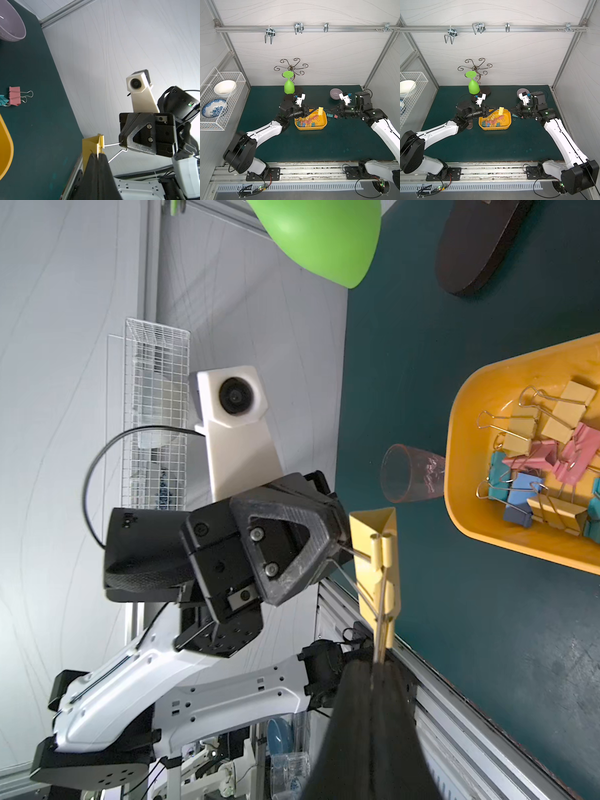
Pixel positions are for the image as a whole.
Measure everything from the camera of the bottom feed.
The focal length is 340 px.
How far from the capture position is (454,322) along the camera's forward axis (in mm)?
436

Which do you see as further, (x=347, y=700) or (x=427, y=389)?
(x=427, y=389)

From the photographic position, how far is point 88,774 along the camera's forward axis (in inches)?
16.56

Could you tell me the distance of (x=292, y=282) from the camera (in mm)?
730

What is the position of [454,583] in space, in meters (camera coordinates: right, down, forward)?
(0.204, 0.103, 0.414)

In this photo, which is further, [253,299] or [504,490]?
[253,299]

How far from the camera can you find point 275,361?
0.74 meters

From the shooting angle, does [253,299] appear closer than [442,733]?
No

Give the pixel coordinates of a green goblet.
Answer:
(320,236)

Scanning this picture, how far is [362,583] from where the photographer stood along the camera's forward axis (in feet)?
0.45

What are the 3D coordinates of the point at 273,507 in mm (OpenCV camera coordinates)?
(-12, 3, 180)

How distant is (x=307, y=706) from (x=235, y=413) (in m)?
0.44

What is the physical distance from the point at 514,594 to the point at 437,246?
47.9 cm

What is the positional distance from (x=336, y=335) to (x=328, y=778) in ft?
2.69

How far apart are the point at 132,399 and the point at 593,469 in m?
0.69

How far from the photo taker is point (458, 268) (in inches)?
16.03

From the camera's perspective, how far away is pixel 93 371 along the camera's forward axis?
64.5cm

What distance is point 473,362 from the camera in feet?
1.31
